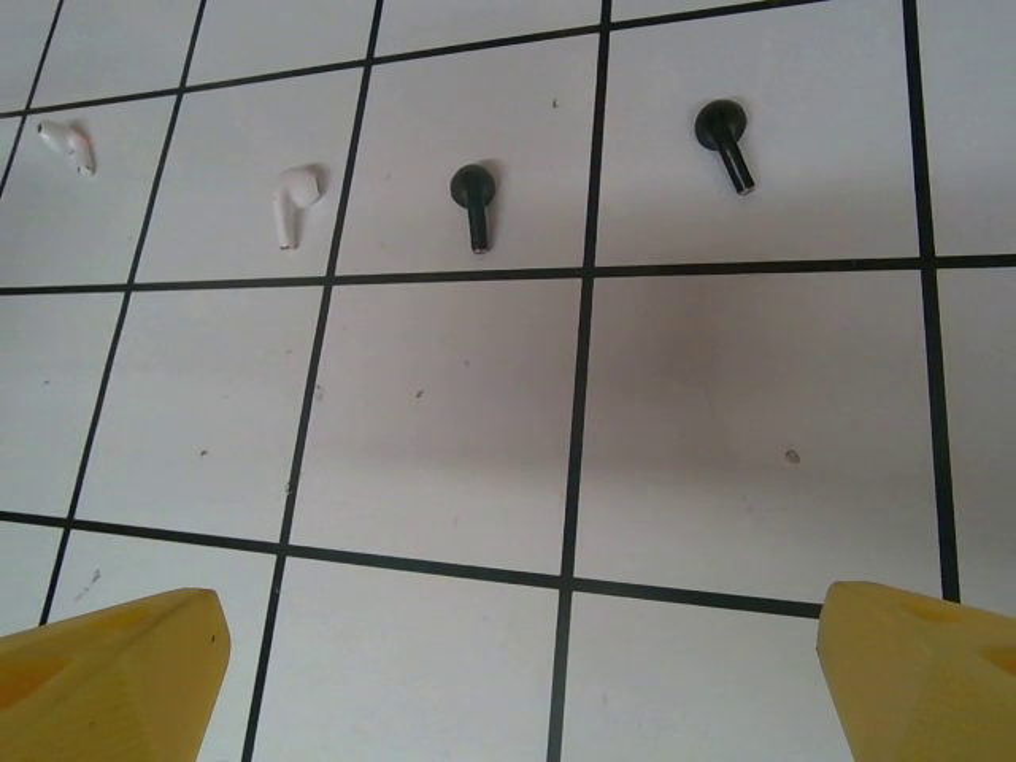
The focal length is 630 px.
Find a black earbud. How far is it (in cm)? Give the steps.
Position in the image: (473, 189)
Endpoints: (473, 164), (473, 251)
Size in pixels = 251 - 164 = 87 px
Real size ≈ 3.2 cm
Depth = focal length * real size / size in pixels = 630 * 3.2 / 87 = 23.2 cm
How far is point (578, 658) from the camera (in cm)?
18.0
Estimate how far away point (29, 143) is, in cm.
31.5
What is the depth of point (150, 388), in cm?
25.1
